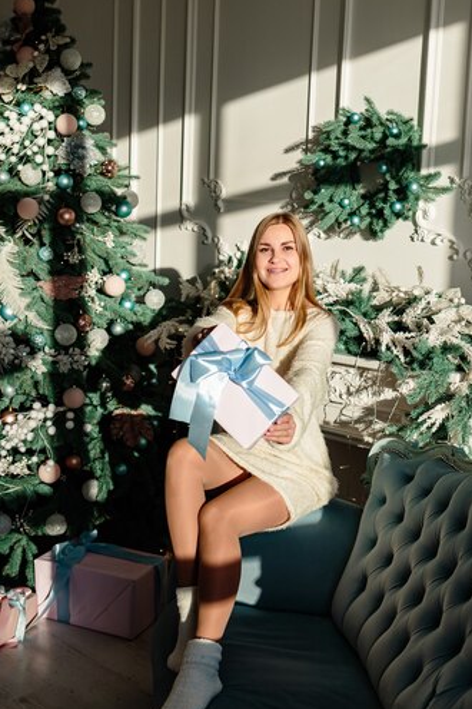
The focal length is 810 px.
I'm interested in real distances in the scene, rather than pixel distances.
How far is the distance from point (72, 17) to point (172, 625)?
4067mm

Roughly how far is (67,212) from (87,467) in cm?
115

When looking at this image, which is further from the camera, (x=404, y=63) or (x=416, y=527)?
(x=404, y=63)

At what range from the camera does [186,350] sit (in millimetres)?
2967

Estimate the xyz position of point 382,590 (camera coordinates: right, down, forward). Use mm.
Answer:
(410, 660, 2250)

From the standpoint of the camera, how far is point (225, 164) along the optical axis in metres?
4.37

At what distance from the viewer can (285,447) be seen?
2.67 meters

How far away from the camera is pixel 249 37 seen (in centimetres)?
423

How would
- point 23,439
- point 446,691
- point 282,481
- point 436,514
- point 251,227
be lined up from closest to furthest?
1. point 446,691
2. point 436,514
3. point 282,481
4. point 23,439
5. point 251,227

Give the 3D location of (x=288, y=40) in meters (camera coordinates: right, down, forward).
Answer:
(0.26, -1.55, 4.06)

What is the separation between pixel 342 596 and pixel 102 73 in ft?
12.2

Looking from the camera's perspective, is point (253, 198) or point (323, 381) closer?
point (323, 381)

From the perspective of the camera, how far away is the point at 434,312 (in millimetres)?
3289

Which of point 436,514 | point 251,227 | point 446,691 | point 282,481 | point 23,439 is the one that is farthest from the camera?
point 251,227

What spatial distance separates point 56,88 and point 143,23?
4.61 ft

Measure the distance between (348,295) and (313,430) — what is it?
0.99m

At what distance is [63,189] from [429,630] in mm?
2518

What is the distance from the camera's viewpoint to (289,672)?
7.00 ft

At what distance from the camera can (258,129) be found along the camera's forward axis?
4210 mm

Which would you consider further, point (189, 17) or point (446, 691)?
point (189, 17)

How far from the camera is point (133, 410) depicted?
12.2ft

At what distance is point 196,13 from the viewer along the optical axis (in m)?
4.46

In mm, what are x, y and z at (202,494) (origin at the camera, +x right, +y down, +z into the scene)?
(-109, 453, 2606)
